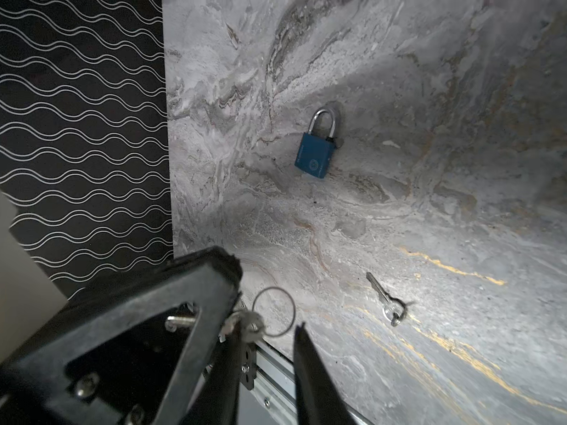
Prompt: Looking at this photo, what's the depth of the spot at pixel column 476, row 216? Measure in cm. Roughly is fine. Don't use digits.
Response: Seventeen centimetres

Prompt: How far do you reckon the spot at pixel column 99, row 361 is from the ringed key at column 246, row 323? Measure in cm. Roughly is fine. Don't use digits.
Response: Six centimetres

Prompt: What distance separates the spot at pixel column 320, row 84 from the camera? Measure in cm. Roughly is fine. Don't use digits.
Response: Twenty-four centimetres

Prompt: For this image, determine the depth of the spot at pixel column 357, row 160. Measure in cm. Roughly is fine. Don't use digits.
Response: Twenty-two centimetres

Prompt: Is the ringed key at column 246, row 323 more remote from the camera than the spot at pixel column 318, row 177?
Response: No

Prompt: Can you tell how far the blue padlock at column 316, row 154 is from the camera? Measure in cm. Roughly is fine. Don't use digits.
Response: Twenty-four centimetres

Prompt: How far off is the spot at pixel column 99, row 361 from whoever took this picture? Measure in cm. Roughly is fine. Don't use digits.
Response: Nine centimetres

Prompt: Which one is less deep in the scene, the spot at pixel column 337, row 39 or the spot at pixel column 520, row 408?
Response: The spot at pixel column 520, row 408

